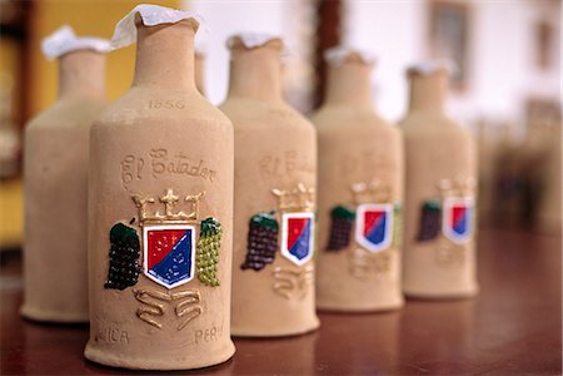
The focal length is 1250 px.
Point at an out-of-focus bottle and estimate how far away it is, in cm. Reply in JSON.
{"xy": [270, 196], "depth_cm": 94.1}
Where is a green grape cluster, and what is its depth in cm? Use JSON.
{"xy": [208, 251], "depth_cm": 85.0}
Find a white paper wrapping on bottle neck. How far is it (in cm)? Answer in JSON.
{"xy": [148, 20], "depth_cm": 86.1}
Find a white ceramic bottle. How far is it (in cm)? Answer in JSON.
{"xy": [160, 208], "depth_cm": 83.7}
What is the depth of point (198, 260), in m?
0.85
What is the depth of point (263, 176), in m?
0.94
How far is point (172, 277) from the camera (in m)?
0.84
